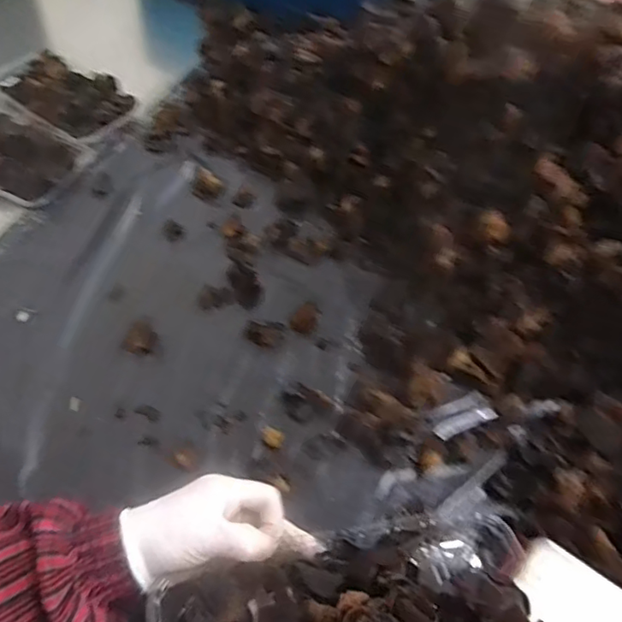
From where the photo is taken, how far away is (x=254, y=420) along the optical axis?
0.543m

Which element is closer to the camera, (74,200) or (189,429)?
(189,429)

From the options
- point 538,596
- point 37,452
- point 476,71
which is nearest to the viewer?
point 538,596

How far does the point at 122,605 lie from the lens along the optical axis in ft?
1.163

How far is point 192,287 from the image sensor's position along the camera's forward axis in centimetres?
62.9

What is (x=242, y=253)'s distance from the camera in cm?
66.8

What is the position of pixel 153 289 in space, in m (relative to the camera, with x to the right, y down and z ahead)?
(-0.180, -0.023, 0.618)

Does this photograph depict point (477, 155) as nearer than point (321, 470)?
No

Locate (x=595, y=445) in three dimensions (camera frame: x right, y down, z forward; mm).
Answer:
(248, 123, 543)

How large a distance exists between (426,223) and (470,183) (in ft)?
0.191

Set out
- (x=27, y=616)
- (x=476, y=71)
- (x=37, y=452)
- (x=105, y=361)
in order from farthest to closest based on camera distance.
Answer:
(x=476, y=71) → (x=105, y=361) → (x=37, y=452) → (x=27, y=616)

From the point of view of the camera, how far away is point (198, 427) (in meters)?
0.535

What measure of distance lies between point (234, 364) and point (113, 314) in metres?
0.149

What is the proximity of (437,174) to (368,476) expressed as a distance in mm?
337

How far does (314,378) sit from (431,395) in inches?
4.61

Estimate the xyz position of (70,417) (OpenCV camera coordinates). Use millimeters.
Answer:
(-241, 107, 522)

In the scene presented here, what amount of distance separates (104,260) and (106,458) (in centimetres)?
25.3

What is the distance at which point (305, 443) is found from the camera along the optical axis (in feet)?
1.742

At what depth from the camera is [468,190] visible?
64.1 cm

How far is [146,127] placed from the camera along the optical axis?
78.7 cm

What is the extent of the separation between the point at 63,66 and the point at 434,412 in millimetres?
721

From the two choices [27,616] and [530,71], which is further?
[530,71]

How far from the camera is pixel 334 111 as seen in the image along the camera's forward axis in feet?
2.387
